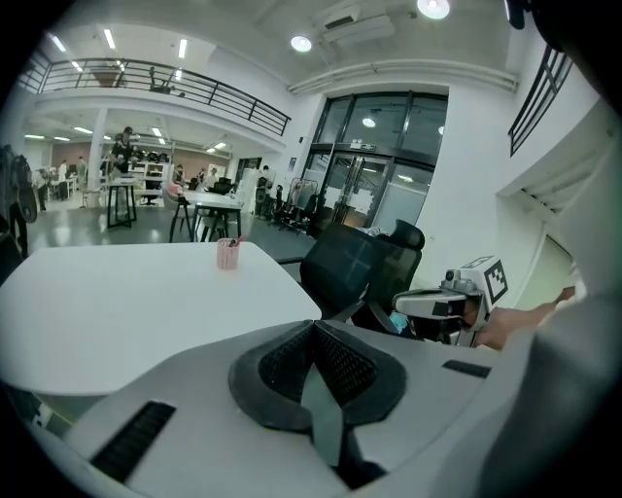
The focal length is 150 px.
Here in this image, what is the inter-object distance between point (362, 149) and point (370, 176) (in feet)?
2.438

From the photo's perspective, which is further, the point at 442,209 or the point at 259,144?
the point at 259,144

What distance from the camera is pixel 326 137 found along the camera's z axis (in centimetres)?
385.7

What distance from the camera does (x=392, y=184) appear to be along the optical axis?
2864 millimetres

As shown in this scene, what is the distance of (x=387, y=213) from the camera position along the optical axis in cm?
296.1

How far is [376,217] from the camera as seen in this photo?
10.203ft

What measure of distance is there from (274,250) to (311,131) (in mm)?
3861

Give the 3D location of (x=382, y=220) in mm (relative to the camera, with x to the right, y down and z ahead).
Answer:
(1556, -615, 3028)

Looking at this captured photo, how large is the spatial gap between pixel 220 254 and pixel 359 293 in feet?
2.370

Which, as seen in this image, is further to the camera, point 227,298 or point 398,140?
point 398,140

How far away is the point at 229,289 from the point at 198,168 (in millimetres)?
5886

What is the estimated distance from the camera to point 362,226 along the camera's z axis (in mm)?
3302

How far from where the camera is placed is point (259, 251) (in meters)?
0.753

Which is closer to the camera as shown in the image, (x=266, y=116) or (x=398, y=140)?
(x=398, y=140)

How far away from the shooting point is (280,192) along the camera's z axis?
3847 millimetres

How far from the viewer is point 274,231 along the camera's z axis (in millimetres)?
3774

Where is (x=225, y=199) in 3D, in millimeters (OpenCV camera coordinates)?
(-1210, -682, 1847)

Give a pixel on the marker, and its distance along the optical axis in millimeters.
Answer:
(236, 242), 545 millimeters
